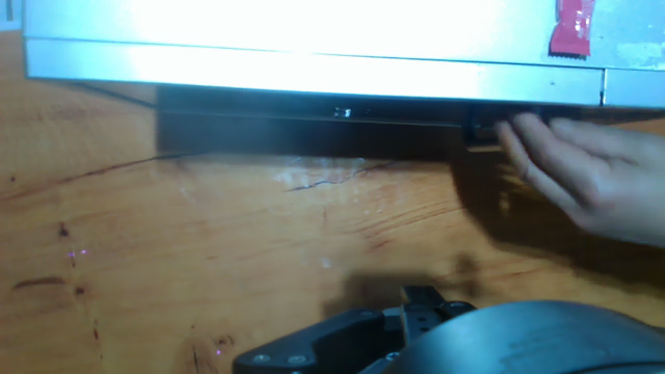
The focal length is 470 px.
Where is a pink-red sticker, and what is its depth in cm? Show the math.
Position in the image: (568, 42)
Opposite edges: (557, 25), (589, 28)
Apparent span = sqrt((589 - 557)**2 + (28 - 25)**2) = 32 px
Physical span ~ 2.1 cm
Depth = focal length * physical span / apparent span = 470 * 2.1 / 32 = 30.8 cm
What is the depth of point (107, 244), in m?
0.569
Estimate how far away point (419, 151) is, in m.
0.570
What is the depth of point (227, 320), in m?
0.573
